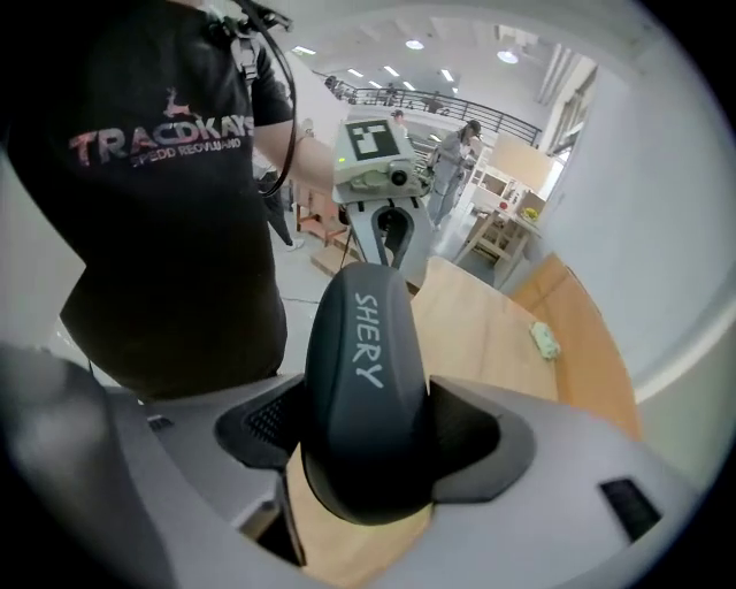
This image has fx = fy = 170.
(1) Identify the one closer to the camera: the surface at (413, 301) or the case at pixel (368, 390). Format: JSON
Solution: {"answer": "case at pixel (368, 390)"}
